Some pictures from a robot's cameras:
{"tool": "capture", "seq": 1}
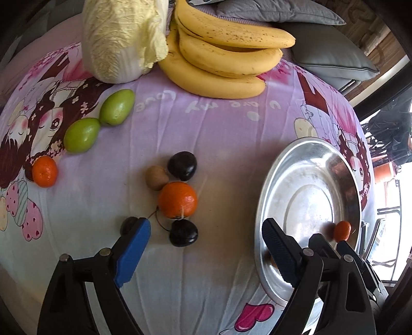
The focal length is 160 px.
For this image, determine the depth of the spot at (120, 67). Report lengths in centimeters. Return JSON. {"estimate_cm": 13.9}
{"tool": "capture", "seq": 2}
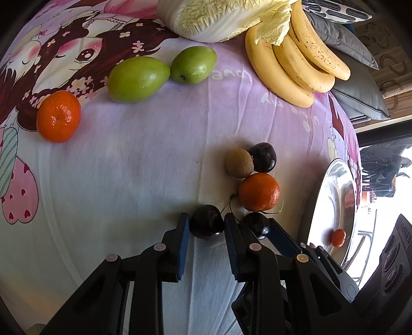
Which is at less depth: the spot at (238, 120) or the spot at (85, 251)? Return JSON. {"estimate": "spot at (85, 251)"}
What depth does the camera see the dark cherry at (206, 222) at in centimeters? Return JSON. {"estimate_cm": 11.7}
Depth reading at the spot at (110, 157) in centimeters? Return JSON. {"estimate_cm": 10.6}
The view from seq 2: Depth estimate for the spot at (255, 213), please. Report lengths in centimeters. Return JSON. {"estimate_cm": 13.8}
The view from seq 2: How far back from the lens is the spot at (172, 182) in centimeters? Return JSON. {"estimate_cm": 12.3}
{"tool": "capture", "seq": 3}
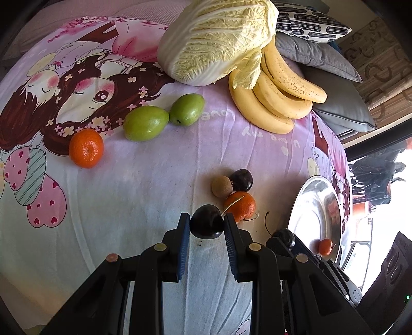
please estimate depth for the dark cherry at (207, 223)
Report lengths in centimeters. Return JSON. {"estimate_cm": 12.1}
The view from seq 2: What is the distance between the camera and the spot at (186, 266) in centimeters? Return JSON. {"estimate_cm": 12.0}
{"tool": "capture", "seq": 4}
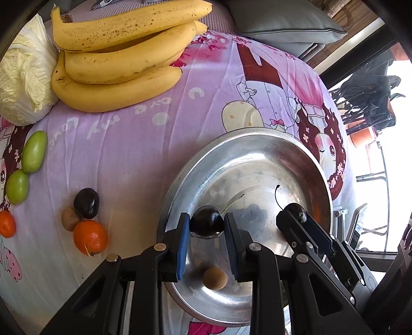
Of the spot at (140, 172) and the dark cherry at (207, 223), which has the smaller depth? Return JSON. {"estimate": "dark cherry at (207, 223)"}
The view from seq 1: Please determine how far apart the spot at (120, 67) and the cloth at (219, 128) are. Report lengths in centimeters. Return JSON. {"estimate_cm": 15.1}
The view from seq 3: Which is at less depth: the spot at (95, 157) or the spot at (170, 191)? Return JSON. {"estimate": "spot at (95, 157)"}
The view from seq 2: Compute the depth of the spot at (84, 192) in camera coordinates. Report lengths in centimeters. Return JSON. {"estimate_cm": 9.5}
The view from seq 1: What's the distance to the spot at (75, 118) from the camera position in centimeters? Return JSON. {"estimate_cm": 16.0}
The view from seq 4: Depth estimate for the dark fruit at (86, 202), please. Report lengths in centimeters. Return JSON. {"estimate_cm": 11.9}
